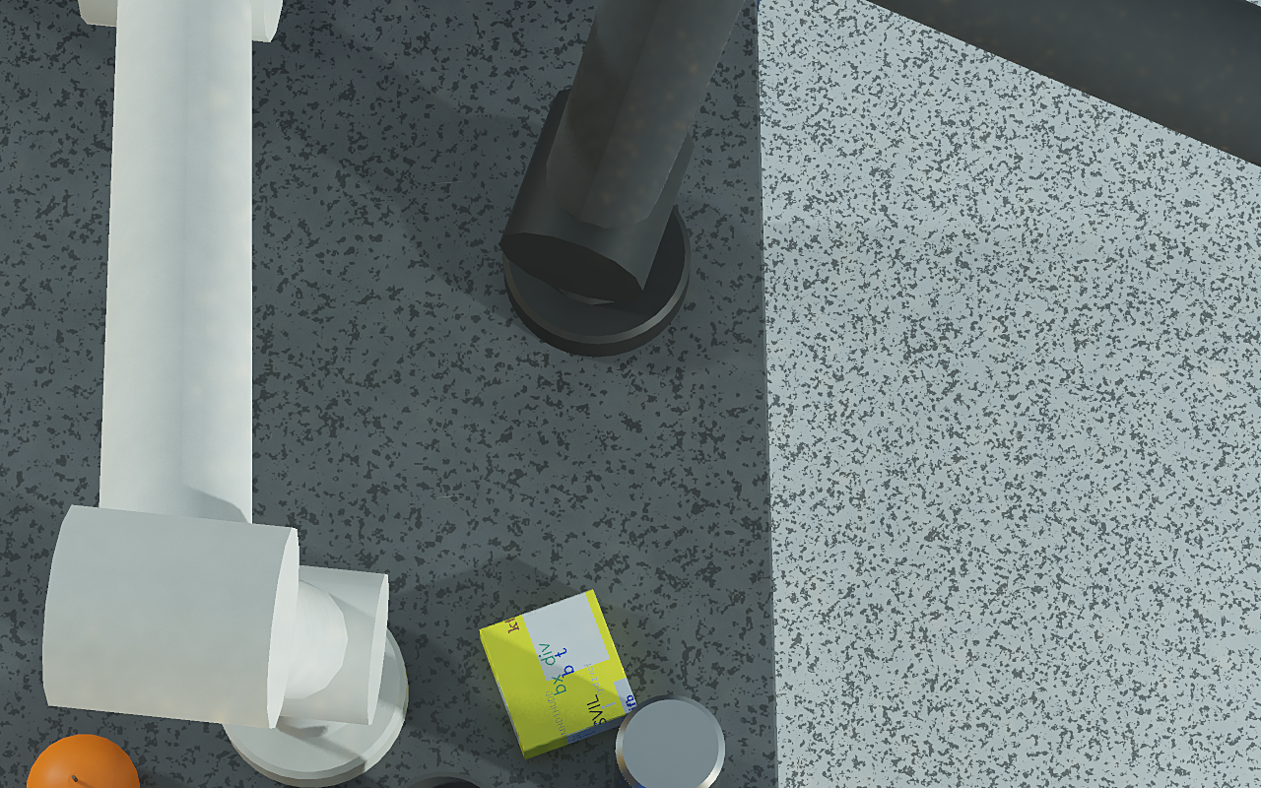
- the box @ [558, 674] depth value: 2.2 m
- the spot at [572, 671] depth value: 2.2 m
- the spot at [828, 310] depth value: 3.0 m
- the spot at [665, 107] depth value: 1.9 m
- the spot at [23, 147] depth value: 2.3 m
- the spot at [257, 184] depth value: 2.3 m
- measured distance the spot at [23, 147] to the box @ [558, 674]: 0.5 m
